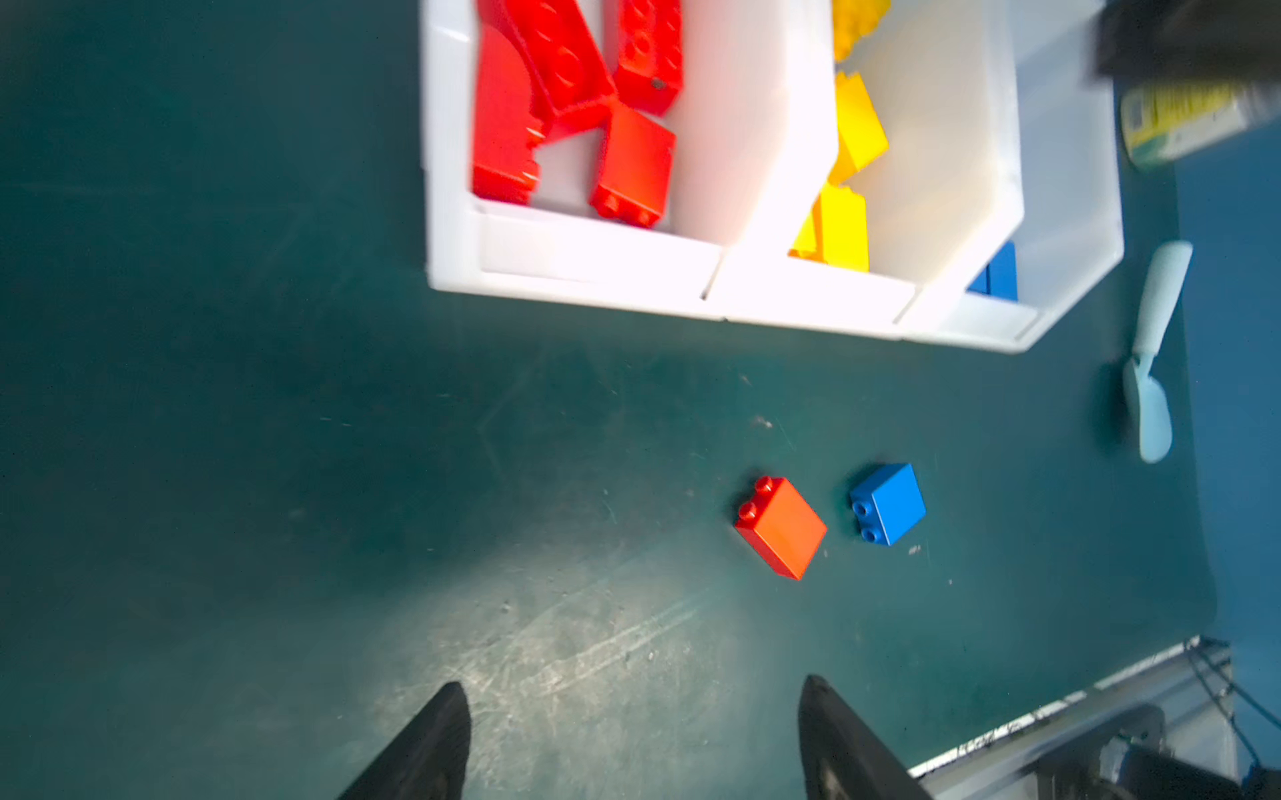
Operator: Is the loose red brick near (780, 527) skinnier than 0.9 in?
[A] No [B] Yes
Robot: A
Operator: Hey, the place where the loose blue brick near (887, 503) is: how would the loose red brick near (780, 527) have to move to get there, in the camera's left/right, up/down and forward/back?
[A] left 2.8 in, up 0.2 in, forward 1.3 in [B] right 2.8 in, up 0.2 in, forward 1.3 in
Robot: B
